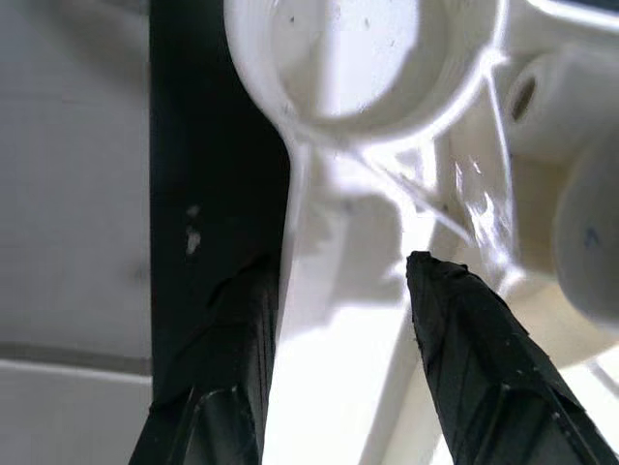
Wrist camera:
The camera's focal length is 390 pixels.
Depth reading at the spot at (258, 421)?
6.9 centimeters

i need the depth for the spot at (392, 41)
10.5 centimeters

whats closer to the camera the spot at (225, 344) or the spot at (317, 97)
the spot at (225, 344)

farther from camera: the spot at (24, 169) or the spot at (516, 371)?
the spot at (24, 169)

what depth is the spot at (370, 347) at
14.0 centimeters

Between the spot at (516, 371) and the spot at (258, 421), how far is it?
4.4 centimeters

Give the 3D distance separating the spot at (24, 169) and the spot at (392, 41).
99.8 centimeters

